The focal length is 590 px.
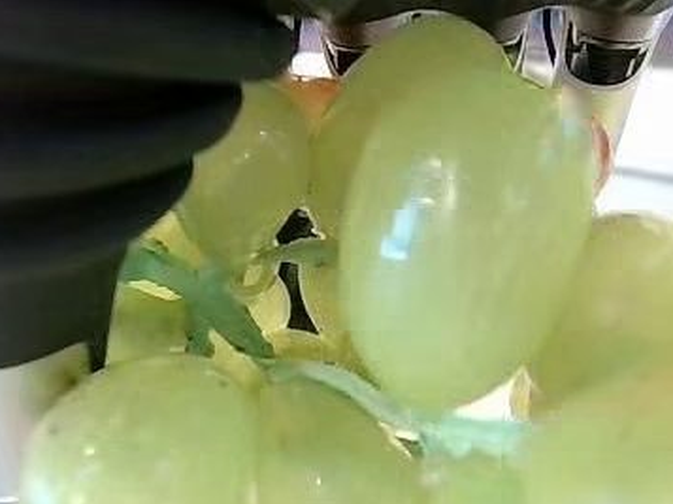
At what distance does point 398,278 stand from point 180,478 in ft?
0.14

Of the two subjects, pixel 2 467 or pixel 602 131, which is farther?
pixel 602 131

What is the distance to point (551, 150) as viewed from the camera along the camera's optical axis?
7.9 cm

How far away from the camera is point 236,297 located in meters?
0.10

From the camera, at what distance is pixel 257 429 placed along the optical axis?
0.10 meters

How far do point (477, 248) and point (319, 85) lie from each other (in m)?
0.05

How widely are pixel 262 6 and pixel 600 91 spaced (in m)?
0.10

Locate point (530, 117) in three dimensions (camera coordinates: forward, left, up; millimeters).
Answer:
(81, -26, 18)

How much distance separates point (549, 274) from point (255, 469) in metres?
0.06

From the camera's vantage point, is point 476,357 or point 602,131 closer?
point 476,357

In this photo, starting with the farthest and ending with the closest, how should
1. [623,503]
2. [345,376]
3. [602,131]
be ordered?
1. [602,131]
2. [345,376]
3. [623,503]

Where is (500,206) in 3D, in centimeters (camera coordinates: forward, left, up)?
(7.7, -2.1, 0.6)

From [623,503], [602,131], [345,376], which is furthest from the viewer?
[602,131]

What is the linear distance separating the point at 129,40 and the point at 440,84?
0.136 ft

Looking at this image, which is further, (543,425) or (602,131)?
(602,131)

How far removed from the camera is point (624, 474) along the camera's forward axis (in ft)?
0.23

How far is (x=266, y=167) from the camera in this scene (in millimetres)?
96

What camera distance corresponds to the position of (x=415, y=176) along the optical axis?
8.1 cm

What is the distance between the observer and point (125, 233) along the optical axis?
70 mm

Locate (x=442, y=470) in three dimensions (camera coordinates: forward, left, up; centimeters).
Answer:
(9.0, -1.6, -3.4)

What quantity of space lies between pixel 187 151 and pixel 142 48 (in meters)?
0.01

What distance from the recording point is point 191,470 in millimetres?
87

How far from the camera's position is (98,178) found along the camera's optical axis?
67mm
